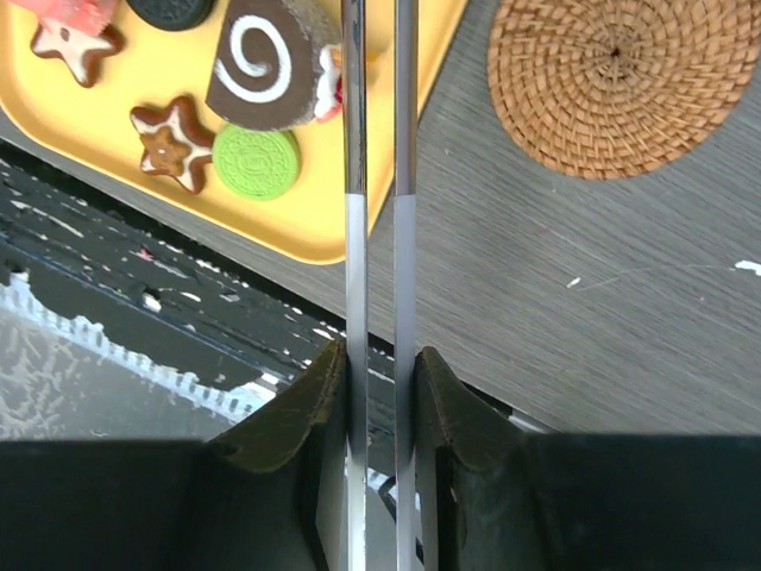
**Approach-axis distance from fingertips to the star cookie at [177, 142], please. Measure in metres.**
0.148

**Can you tell me the distance from the gripper's fingers to the brown swirl roll at [276, 36] (metres)?**
0.143

**Could you work out how far sideways the hand must move to line up with the star cookie at [177, 142] (metres)?**
left 0.107

**how far is the thin metal rod at [357, 397] off the gripper centerline, left or right (metres)?**
left 0.005

